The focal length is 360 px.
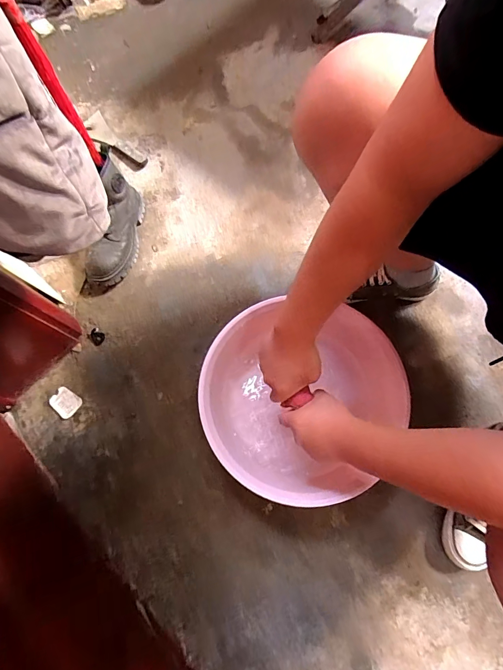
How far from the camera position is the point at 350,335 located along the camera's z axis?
0.728 m

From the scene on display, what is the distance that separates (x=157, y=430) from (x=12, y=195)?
1.703 ft

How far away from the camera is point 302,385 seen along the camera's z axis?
561 millimetres

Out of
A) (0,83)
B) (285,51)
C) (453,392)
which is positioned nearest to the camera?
(0,83)

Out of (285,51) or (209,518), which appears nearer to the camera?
(209,518)

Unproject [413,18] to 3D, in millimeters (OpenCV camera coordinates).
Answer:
(477, -935, 1052)

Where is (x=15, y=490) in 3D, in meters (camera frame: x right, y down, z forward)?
(-0.570, 0.374, 0.859)

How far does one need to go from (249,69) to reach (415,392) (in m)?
0.969

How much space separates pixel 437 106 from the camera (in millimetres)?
279

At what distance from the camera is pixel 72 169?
14.59 inches

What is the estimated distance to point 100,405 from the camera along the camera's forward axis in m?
0.743

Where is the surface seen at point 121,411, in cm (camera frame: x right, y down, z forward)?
(-27.0, 16.0, 74.1)

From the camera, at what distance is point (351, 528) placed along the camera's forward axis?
66.1cm

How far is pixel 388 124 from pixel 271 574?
28.39 inches

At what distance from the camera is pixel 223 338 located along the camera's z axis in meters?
0.653

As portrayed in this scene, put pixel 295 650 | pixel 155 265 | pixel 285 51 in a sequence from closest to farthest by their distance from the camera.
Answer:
1. pixel 295 650
2. pixel 155 265
3. pixel 285 51

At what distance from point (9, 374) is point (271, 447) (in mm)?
541

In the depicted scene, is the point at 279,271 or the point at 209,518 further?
the point at 279,271

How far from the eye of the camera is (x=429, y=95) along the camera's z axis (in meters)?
0.280

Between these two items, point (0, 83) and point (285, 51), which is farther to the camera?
point (285, 51)

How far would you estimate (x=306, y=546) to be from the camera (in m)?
0.663

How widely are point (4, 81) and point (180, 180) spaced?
25.47 inches

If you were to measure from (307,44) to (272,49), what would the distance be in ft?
0.383
